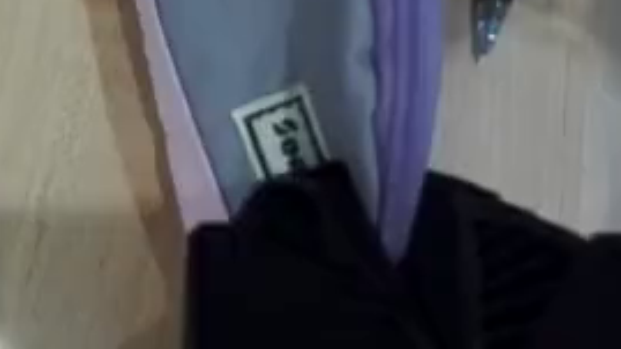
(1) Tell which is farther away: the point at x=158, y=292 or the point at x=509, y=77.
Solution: point at x=509, y=77
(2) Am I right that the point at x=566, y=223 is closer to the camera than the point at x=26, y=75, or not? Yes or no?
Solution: no
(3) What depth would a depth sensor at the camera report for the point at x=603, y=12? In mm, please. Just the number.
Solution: 328
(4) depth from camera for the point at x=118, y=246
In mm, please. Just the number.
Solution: 247
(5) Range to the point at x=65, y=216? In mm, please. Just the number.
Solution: 243
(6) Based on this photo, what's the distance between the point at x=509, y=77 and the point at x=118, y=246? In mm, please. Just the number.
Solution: 150
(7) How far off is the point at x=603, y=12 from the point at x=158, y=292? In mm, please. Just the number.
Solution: 195
